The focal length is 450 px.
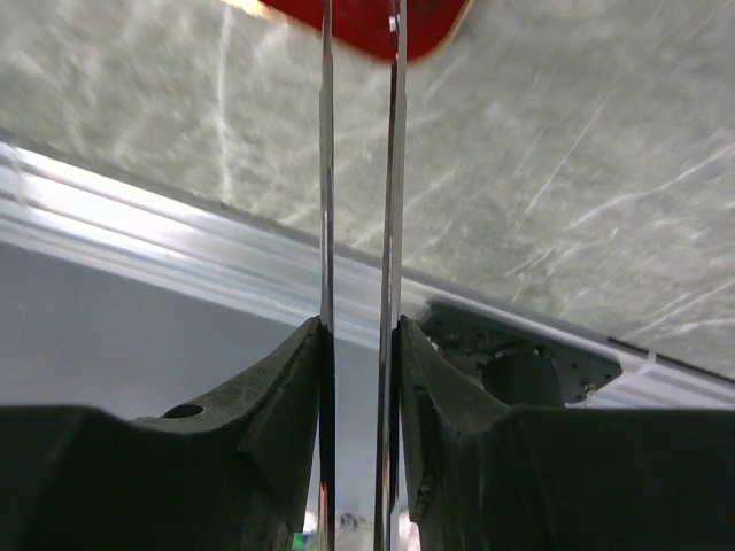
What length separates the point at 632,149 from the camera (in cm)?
27.2

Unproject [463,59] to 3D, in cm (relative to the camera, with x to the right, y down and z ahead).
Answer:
(4.6, -11.3, 23.8)

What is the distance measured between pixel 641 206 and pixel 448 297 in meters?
0.150

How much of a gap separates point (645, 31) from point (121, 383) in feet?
1.680

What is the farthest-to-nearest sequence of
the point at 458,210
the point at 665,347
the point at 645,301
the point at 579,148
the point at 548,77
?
the point at 665,347
the point at 645,301
the point at 458,210
the point at 579,148
the point at 548,77

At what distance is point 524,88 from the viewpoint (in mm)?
248

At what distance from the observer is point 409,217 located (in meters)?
0.310

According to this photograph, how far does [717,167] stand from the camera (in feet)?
0.914

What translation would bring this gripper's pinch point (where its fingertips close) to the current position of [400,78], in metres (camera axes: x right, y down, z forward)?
(0.018, -0.118, 0.081)

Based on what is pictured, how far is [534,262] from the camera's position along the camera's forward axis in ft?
1.106

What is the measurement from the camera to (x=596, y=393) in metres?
0.440

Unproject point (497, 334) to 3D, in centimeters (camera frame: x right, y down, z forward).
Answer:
(10.4, 5.3, 38.6)

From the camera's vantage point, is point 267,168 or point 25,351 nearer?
point 267,168

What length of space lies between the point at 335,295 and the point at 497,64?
8.02 inches

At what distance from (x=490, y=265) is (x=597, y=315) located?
0.373 ft

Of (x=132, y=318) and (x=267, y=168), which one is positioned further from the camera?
(x=132, y=318)

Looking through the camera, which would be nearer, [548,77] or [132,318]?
[548,77]

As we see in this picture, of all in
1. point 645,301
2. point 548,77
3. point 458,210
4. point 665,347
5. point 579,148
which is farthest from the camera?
point 665,347

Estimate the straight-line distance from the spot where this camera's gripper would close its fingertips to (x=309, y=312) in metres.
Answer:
0.233

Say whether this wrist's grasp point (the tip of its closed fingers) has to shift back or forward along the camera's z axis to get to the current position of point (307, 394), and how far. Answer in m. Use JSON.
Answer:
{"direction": "back", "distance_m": 0.041}

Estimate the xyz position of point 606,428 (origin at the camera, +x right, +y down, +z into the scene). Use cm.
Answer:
(1.7, 1.2, 3.3)

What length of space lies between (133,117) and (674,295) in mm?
408

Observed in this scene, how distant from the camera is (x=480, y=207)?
30.3 cm

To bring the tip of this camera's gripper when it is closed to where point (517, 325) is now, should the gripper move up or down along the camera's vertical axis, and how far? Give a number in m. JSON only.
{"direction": "down", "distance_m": 0.026}

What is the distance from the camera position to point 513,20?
0.737 feet

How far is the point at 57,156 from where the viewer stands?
283mm
